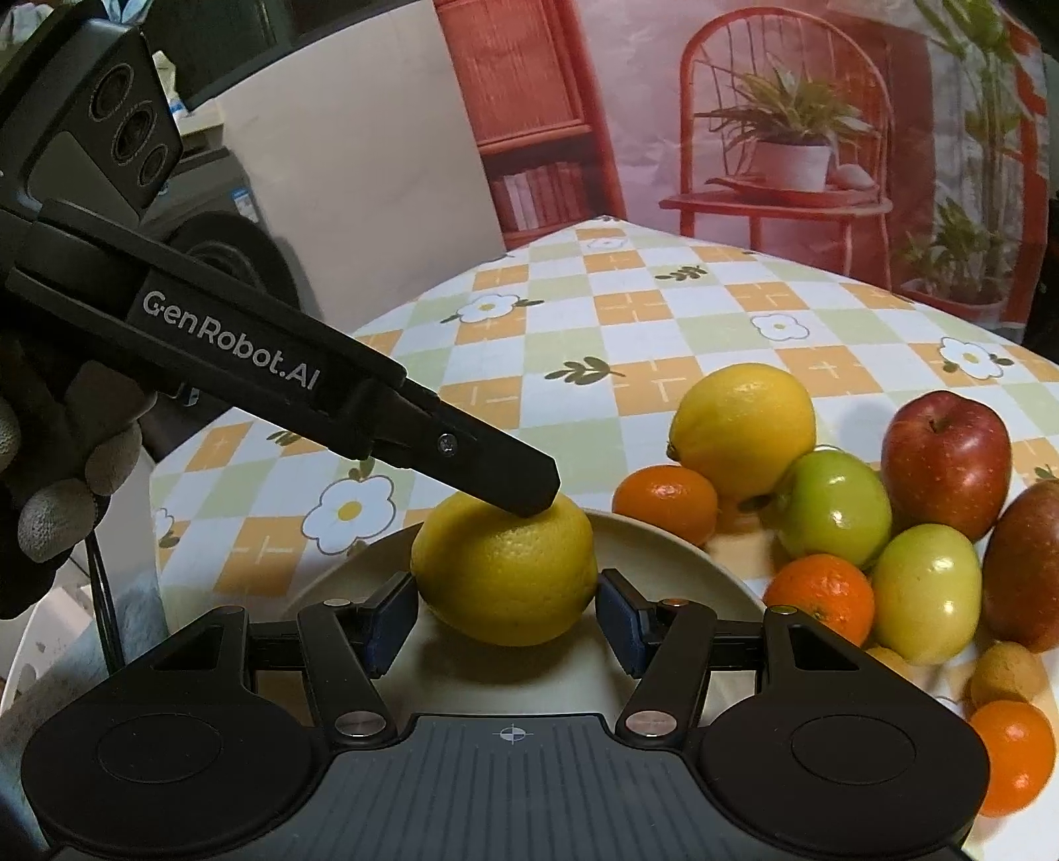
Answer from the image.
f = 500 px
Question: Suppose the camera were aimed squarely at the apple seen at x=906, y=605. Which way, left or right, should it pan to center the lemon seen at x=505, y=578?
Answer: left

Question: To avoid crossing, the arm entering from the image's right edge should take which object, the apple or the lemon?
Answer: the apple

